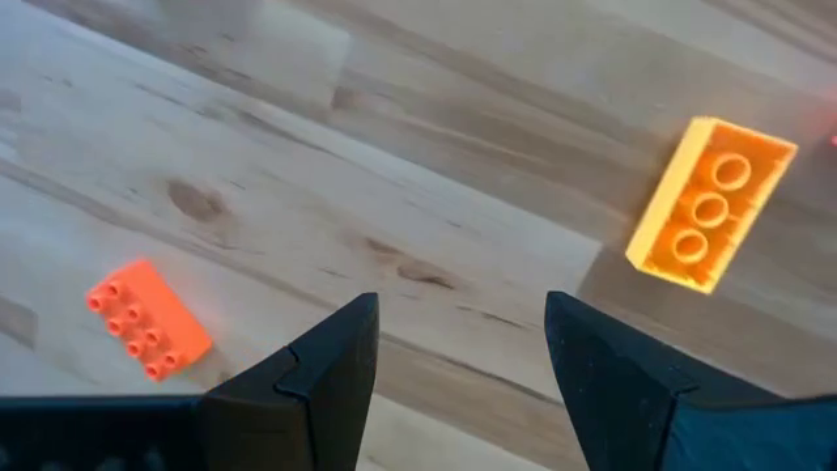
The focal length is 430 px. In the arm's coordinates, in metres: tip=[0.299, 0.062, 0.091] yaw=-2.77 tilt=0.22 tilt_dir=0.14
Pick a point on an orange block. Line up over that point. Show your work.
Orange block: at (135, 301)
Going straight down, the gripper lands at: (494, 213)
Gap right in the picture ≈ -0.191 m
Gap up in the picture ≈ -0.053 m
Picture right, in the arm's axes = (cos(yaw), sin(yaw)) = (cos(-2.77), sin(-2.77)) = (-0.932, -0.363)
Picture up, in the arm's axes = (-sin(yaw), cos(yaw)) = (0.363, -0.932)
Move = gap right × picture right + gap up × picture up = -0.191 × (-0.932, -0.363) + (-0.053) × (0.363, -0.932) = (0.159, 0.119) m
New position = tip + move = (0.299, 0.062) + (0.159, 0.119) = (0.458, 0.181) m
Distance to move = √(0.159² + 0.119²) = 0.199 m
Lined up before the move (within 0.02 m)? 0.199 ≥ 0.02, so no
